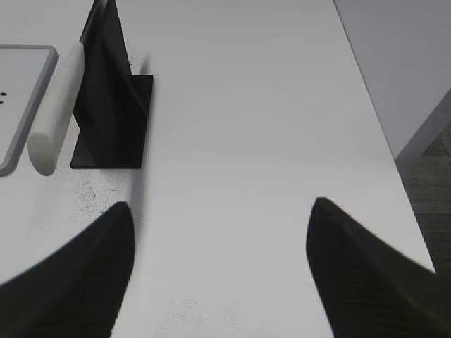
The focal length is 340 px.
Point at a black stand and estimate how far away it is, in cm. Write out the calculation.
Pixel: (113, 98)
Opposite edges: (106, 168), (120, 23)
Size in pixels = √((120 - 106)² + (168 - 23)²) = 146 px
Real size ≈ 17.5 cm
Distance = focal length · real size / size in pixels = 340 · 17.5 / 146 = 40.8 cm
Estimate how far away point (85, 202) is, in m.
0.371
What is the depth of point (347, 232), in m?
0.093
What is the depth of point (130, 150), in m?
0.409
